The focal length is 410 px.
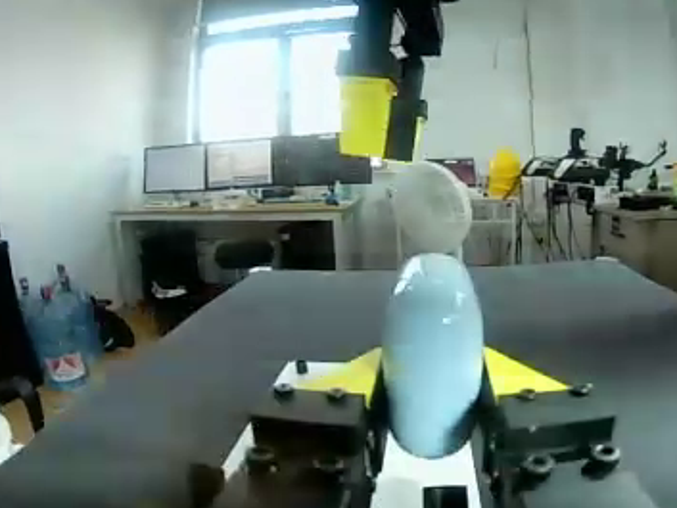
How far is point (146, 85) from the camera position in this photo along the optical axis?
2705 millimetres

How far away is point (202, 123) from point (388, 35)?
3177mm

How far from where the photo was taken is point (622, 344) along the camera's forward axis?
12.98 inches

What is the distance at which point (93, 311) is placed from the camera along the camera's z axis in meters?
1.85

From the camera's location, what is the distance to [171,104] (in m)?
2.89

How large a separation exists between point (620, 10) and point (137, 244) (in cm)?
404.6

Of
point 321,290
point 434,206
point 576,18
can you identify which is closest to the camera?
point 321,290

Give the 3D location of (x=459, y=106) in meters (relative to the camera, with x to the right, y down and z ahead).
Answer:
(0.806, -1.008, 2.532)

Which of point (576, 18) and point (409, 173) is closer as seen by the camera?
point (409, 173)

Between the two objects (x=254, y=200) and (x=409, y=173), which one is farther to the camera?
(x=254, y=200)

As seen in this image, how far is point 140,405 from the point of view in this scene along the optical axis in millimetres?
311

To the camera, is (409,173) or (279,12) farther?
(279,12)

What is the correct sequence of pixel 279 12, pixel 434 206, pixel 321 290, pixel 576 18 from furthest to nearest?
1. pixel 279 12
2. pixel 576 18
3. pixel 434 206
4. pixel 321 290

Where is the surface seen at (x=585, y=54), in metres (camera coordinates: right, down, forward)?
(1.716, -1.411, 2.212)

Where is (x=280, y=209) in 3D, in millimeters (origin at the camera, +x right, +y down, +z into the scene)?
(-312, -229, 2154)

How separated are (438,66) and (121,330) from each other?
2654 millimetres

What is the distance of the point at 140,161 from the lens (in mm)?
2763

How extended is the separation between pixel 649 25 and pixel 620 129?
935mm

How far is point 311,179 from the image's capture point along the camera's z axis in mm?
2520

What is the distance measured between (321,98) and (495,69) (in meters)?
1.28

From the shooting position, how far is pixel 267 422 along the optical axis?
0.07 metres

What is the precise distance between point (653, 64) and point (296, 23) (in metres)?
2.79

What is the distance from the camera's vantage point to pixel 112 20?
7.284 ft
